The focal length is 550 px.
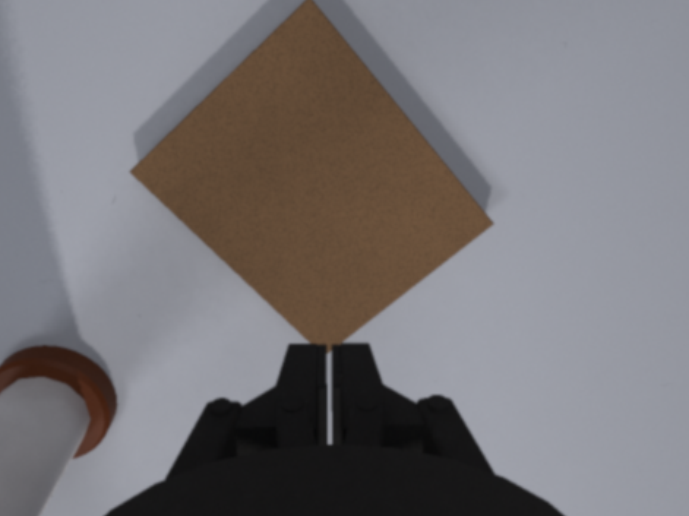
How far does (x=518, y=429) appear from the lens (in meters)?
0.447

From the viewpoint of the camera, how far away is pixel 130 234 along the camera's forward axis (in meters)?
0.366

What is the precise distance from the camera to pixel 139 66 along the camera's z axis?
0.326 m

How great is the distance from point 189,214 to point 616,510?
0.439 m

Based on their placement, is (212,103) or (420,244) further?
(420,244)

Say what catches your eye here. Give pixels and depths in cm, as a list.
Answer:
- box [313, 183]: 33.8 cm

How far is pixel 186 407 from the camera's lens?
0.421 meters

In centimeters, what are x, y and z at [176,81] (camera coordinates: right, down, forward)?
(-10.1, -10.6, 33.0)

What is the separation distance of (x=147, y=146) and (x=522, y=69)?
0.780 feet

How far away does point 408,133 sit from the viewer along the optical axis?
13.00 inches

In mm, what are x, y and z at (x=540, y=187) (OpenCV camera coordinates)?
(130, -47, 370)

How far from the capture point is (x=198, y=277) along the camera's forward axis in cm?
38.0

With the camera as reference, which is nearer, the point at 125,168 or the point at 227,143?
the point at 227,143

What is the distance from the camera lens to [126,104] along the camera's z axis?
334 mm

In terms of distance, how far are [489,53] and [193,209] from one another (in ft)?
0.669

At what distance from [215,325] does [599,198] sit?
279mm

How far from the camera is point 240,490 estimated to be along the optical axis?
61mm
